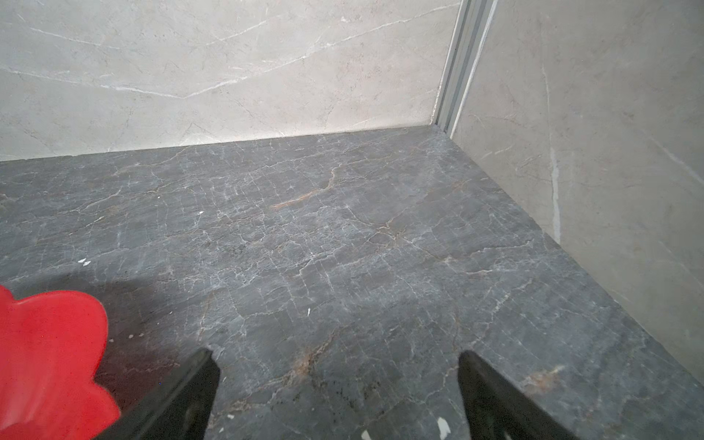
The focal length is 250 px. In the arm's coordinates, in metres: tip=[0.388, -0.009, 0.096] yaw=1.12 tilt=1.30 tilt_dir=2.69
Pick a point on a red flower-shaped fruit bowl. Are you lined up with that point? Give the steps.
Red flower-shaped fruit bowl: at (55, 404)
Spot straight below the gripper: (338, 417)
Offset right in the picture ≈ -0.156 m
Offset up in the picture ≈ 0.001 m
Picture right, in the arm's axes = (cos(yaw), sin(yaw)) = (cos(1.12), sin(1.12)) = (0.436, 0.900)
Picture up, in the arm's axes = (-sin(yaw), cos(yaw)) = (-0.900, 0.436)
Move = offset right × picture right + offset up × picture up = -0.156 × (0.436, 0.900) + 0.001 × (-0.900, 0.436) = (-0.069, -0.140) m
Target = tip + move = (0.388, -0.009) + (-0.069, -0.140) = (0.319, -0.149) m
Length of the move = √((-0.069)² + (-0.140)²) = 0.156 m
Lined up (within 0.02 m)? 0.156 ≥ 0.02, so no
